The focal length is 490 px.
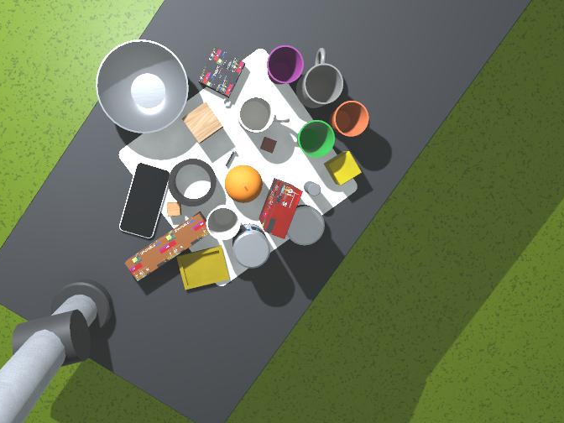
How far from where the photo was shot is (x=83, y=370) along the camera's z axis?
1.73 m

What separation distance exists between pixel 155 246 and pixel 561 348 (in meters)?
1.68

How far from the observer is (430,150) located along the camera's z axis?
1765 mm

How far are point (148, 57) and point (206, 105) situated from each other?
157mm

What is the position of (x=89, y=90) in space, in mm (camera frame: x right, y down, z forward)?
(-643, -405, 1604)

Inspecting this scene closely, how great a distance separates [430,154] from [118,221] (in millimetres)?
1162

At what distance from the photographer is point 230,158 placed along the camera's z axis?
1.03 metres

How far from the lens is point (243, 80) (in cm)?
102.5

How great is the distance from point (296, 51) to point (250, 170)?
24.6 centimetres

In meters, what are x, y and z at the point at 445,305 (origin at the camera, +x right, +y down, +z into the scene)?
(0.604, 0.347, 1.852)

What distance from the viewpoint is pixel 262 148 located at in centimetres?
102.2

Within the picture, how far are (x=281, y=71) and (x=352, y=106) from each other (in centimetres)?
16.8

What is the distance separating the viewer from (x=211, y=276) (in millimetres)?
1071

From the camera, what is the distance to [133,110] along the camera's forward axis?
99.8 centimetres

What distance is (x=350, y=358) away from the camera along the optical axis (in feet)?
6.04

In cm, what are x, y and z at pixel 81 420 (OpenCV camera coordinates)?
(-73.2, 76.5, 175.6)

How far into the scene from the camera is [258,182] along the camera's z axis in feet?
3.27

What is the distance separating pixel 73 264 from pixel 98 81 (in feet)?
1.29
